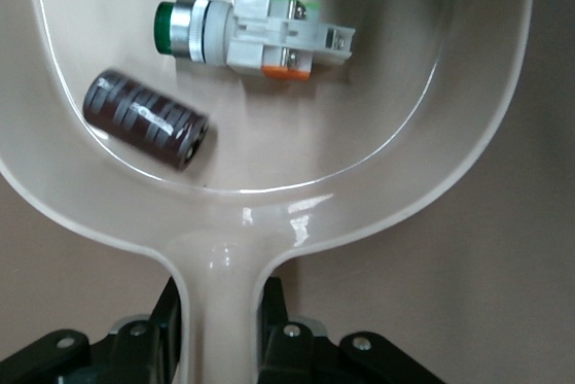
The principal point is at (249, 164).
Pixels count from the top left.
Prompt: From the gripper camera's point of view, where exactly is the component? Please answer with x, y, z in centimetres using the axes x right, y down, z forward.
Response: (0.3, -5.8, 18.0)

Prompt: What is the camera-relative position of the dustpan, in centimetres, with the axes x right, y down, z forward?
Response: (7.2, -0.7, 19.0)

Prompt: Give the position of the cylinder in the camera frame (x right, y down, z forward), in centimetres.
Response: (-5.0, -2.2, 19.1)

